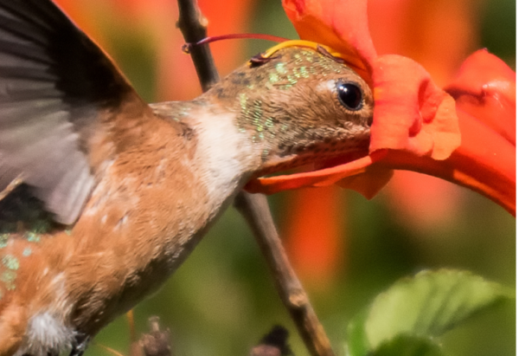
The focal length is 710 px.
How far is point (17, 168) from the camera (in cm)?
7.3
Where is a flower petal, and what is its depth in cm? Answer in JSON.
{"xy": [411, 110], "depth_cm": 7.5}
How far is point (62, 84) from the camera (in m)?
0.070
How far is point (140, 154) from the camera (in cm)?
7.5
